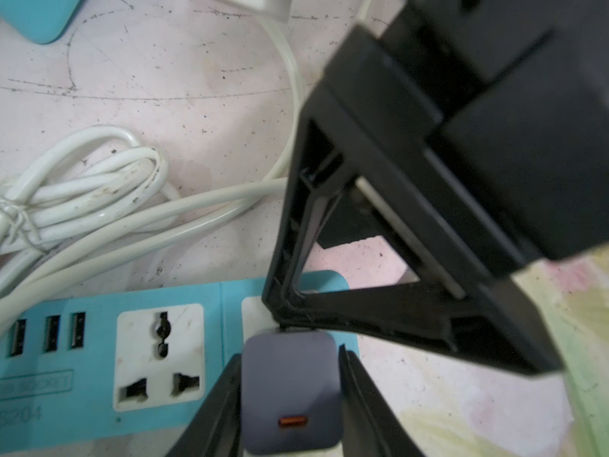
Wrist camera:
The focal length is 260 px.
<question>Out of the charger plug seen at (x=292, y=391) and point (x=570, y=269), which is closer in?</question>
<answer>the charger plug seen at (x=292, y=391)</answer>
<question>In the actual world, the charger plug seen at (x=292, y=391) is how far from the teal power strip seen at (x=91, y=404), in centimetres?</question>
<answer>roughly 8.2 cm</answer>
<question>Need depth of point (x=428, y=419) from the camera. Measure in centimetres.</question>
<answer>roughly 13.6 cm</answer>
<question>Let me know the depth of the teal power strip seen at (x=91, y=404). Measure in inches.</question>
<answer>roughly 3.7 in</answer>
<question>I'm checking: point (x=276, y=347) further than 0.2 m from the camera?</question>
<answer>no</answer>
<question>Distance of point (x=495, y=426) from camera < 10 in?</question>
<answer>yes</answer>
